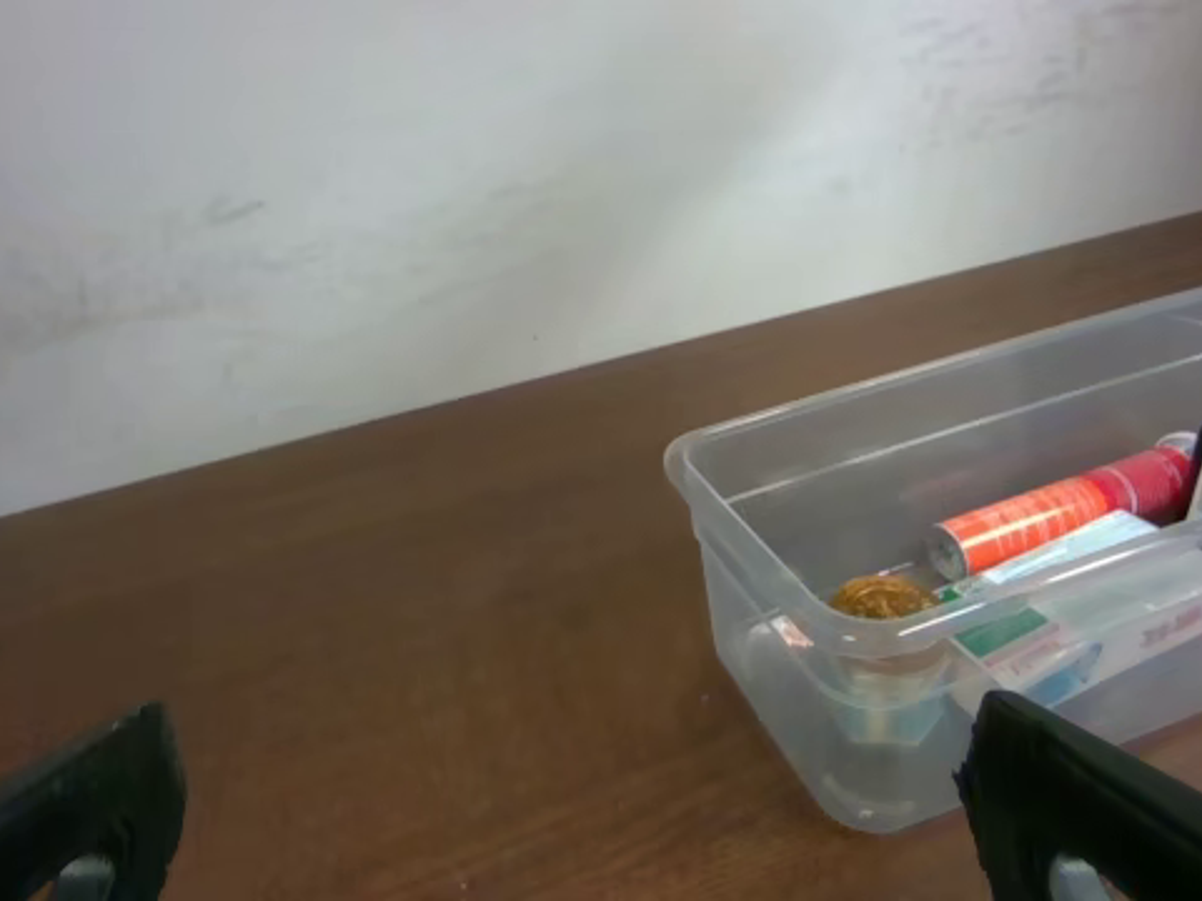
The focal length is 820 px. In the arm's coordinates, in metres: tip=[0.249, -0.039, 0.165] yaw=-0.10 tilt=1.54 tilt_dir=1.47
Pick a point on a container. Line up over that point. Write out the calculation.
Container: at (820, 479)
Where the gripper would land: below the picture
Error right in the picture ≈ 0.089 m
Error up in the picture ≈ 0.240 m
Picture right, in the arm's axes = (cos(yaw), sin(yaw)) = (cos(-0.10), sin(-0.10)) = (0.995, -0.100)
Picture up, in the arm's axes = (-sin(yaw), cos(yaw)) = (0.100, 0.995)
Move = error right · picture right + error up · picture up = 0.089 · (0.995, -0.100) + 0.240 · (0.100, 0.995) = (0.113, 0.230) m
Target = tip + move = (0.249, -0.039) + (0.113, 0.230) = (0.362, 0.191) m
Distance to move = √(0.113² + 0.230²) = 0.256 m
Lined up before moving (within 0.02 m)? 0.256 ≥ 0.02, so no
